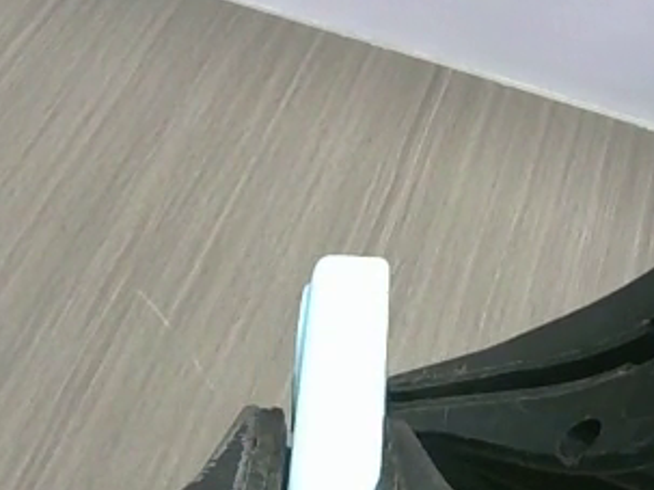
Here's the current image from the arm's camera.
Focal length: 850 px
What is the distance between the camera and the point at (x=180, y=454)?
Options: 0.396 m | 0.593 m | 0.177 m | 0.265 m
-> 0.396 m
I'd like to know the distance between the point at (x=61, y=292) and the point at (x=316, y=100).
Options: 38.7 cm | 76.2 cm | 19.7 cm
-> 19.7 cm
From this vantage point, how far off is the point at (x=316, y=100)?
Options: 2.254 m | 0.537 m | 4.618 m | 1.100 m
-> 0.537 m
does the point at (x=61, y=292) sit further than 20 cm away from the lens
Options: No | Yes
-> Yes
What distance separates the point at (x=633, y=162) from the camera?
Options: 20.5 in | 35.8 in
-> 20.5 in
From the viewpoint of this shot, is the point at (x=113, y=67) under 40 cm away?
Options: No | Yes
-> No
